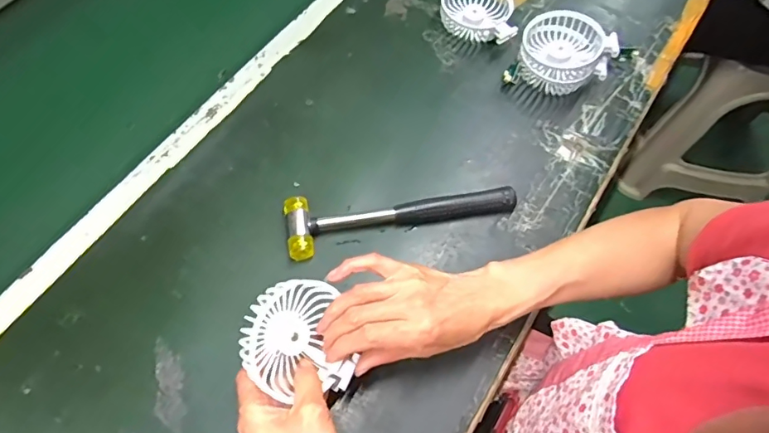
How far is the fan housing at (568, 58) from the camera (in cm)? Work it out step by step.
Edges: (518, 53), (619, 53)
Physical span ≈ 12.2 cm
Apparent span = 619 - 518 = 101 px
Focal length ≈ 510 px
Depth = focal length × physical span / apparent span = 510 × 12.2 / 101 = 61.6 cm
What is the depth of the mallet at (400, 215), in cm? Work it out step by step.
Edges: (285, 221), (513, 211)
Physical span ≈ 23.9 cm
Apparent span = √((513 - 285)² + (221 - 211)²) = 228 px
Depth = focal length × physical span / apparent span = 510 × 23.9 / 228 = 53.5 cm
